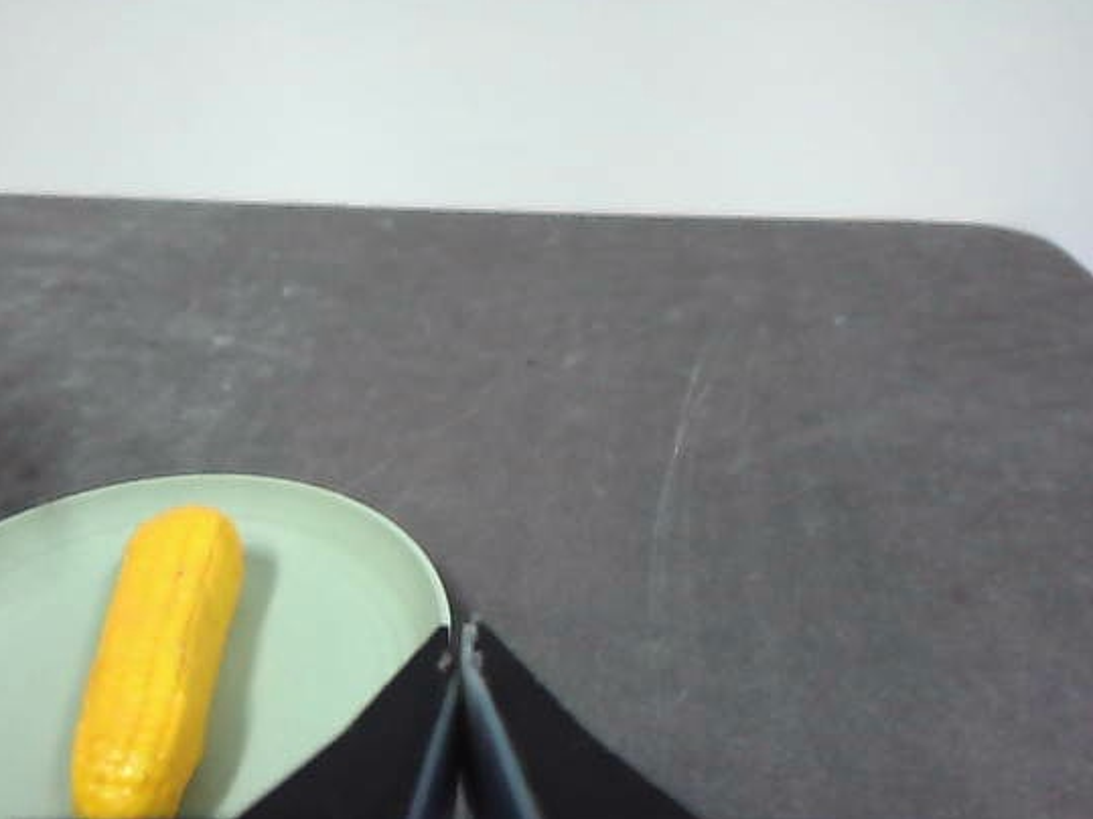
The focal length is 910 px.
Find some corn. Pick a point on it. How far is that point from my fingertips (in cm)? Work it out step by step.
Where the fingertips would meet: at (461, 647), depth ≈ 13.4 cm
Corn: at (142, 728), depth ≈ 25.2 cm
Forward = object depth − fingertip depth = 25.2 − 13.4 = 11.8 cm
Right of the fingertips ≈ -8.8 cm
Down from the fingertips ≈ 4.5 cm
Distance = √(forward² + right² + down²) = √(11.8² + (-8.8)² + 4.5²) = 15.4 cm
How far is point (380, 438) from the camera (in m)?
0.45
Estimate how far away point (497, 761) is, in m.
0.10
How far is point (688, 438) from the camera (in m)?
0.45
